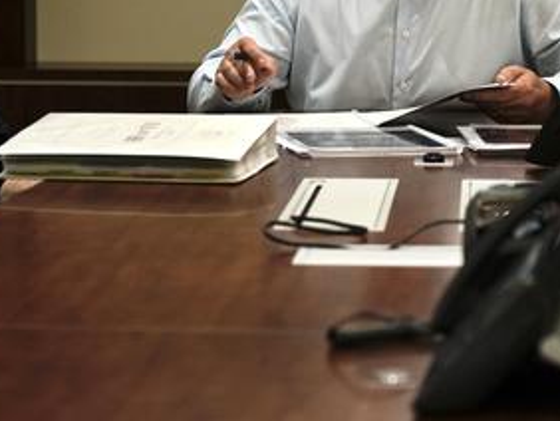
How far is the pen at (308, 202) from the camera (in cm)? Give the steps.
Edge pixels: (322, 185), (294, 223)
Real size across the view ≈ 5.6 cm
Apparent size = √((322 - 294)² + (223 - 185)²) = 47 px
Focal length ≈ 1800 px
Distance = focal length · real size / apparent size = 1800 · 5.6 / 47 = 214.5 cm
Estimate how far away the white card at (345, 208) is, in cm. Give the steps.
Edge pixels: (292, 194), (391, 208)
Real size across the view ≈ 12.3 cm
Apparent size = √((391 - 292)² + (208 - 194)²) = 100 px
Distance = focal length · real size / apparent size = 1800 · 12.3 / 100 = 221.4 cm
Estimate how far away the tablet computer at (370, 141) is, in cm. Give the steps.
Edge pixels: (280, 145), (457, 142)
Real size across the view ≈ 26.4 cm
Apparent size = √((457 - 280)² + (145 - 142)²) = 177 px
Distance = focal length · real size / apparent size = 1800 · 26.4 / 177 = 268.5 cm
